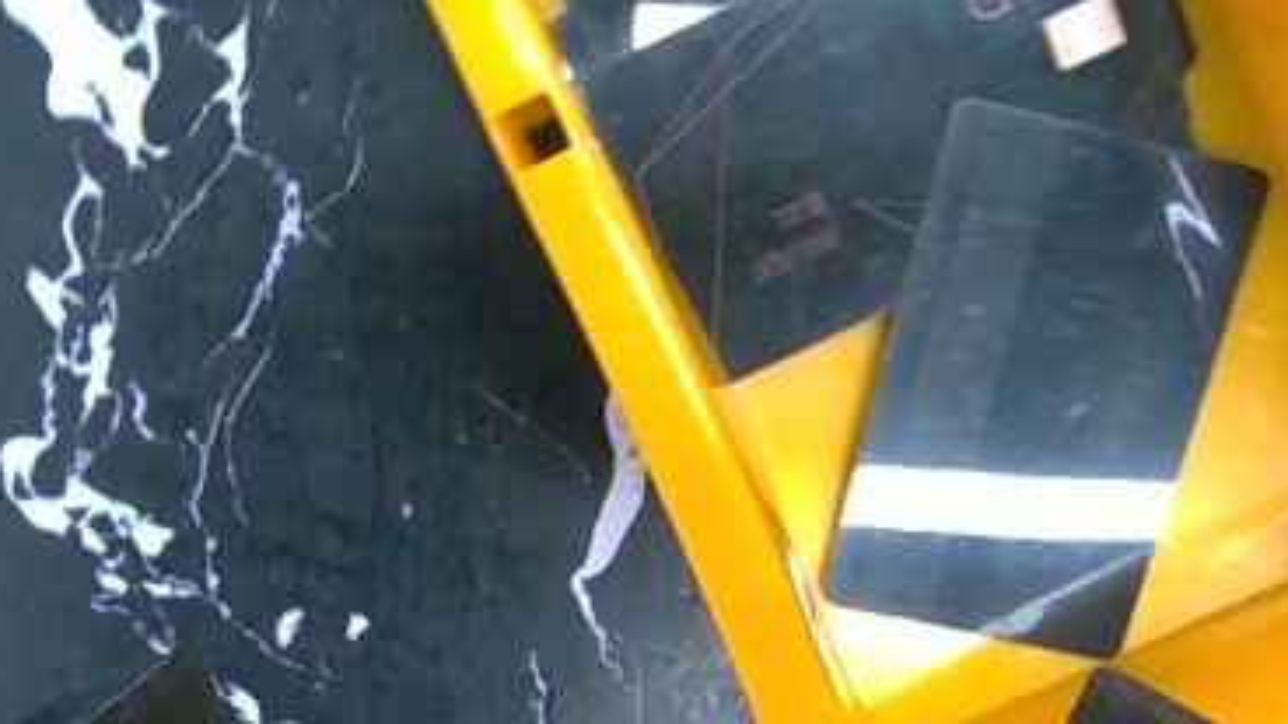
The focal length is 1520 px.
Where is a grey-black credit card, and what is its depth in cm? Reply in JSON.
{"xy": [1086, 236], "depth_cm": 24.3}
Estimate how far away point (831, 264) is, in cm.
24.3
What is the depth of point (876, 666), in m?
0.260
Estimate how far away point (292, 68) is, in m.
0.243
